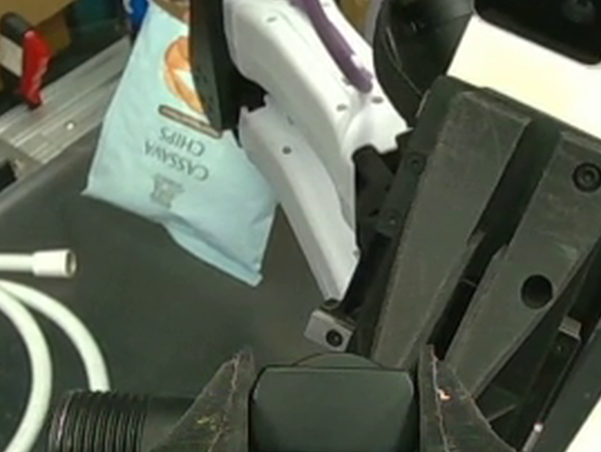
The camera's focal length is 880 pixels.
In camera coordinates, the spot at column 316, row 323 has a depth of 282 millimetres.
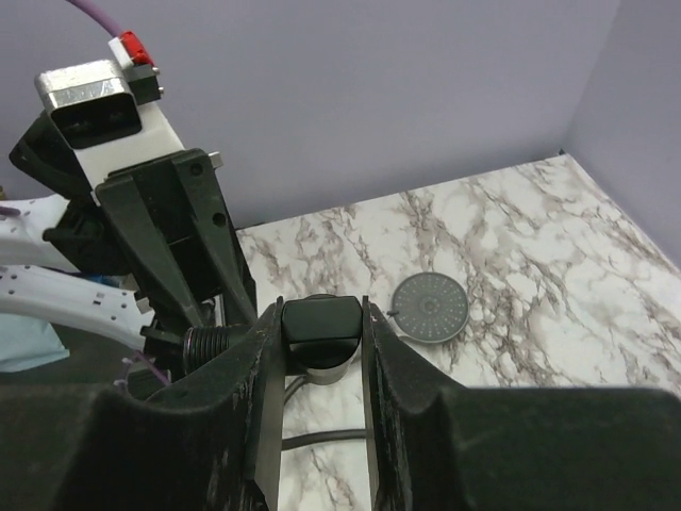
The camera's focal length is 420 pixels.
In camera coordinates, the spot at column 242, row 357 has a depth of 95 millimetres.
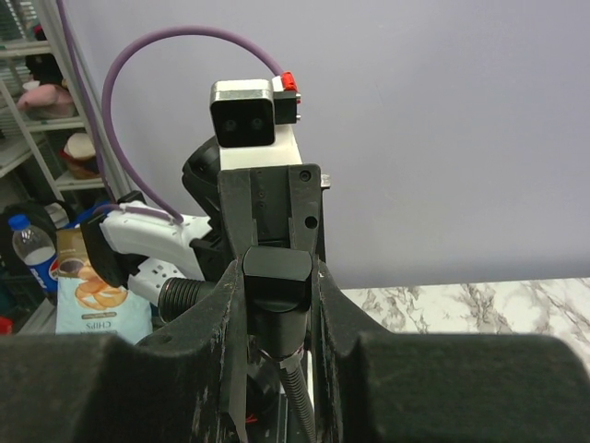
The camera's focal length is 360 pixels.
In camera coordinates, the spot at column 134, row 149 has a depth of 658 millimetres.
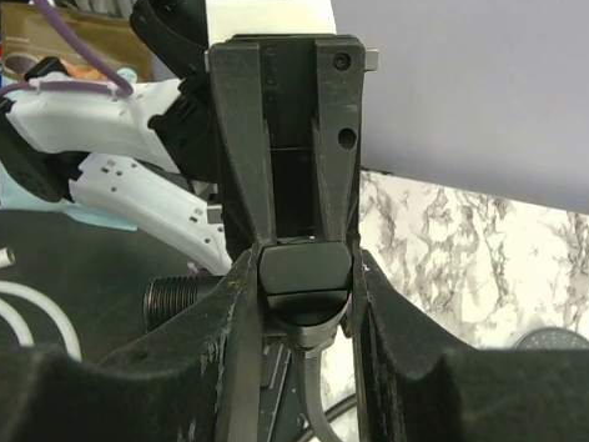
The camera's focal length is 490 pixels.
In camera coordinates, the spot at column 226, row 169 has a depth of 215 millimetres.
